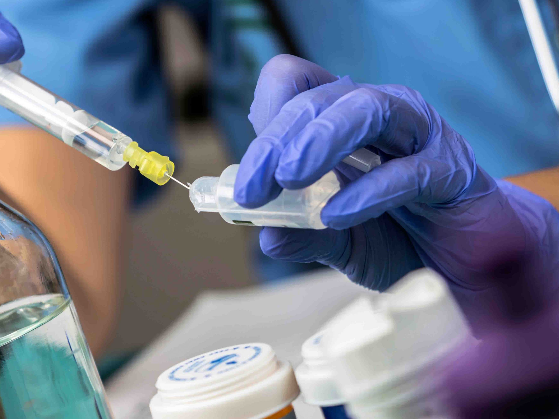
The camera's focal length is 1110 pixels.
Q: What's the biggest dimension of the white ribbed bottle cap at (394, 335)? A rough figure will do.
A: Roughly 4 centimeters at its longest.
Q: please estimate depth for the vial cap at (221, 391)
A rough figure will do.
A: Somewhere near 36 centimeters.
